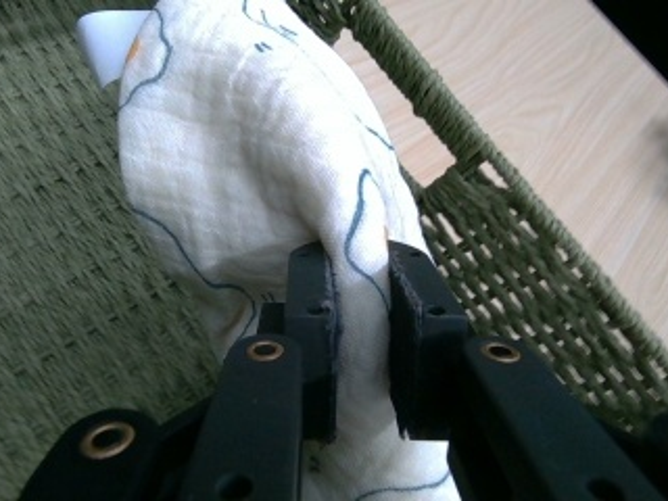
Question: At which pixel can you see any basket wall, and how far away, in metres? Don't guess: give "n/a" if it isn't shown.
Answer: (x=499, y=251), 0.204 metres

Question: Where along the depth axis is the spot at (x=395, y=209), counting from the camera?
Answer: 0.120 metres

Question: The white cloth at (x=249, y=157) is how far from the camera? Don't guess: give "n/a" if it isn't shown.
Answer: 0.107 metres

